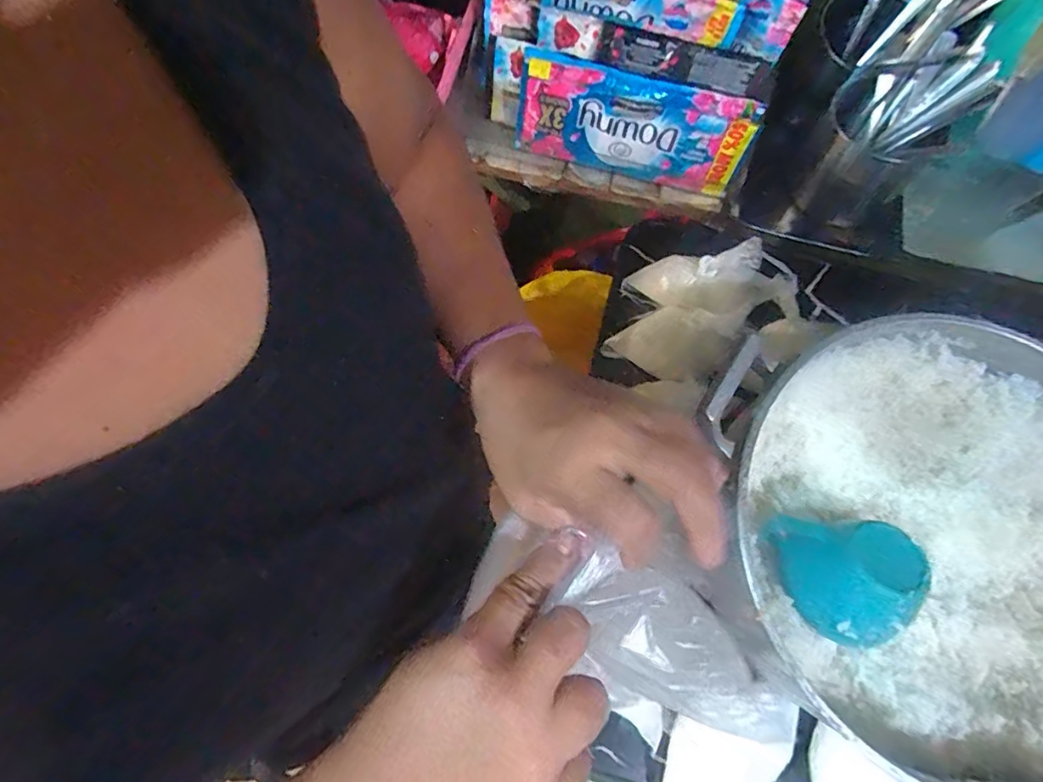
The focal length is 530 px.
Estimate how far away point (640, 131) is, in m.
0.520
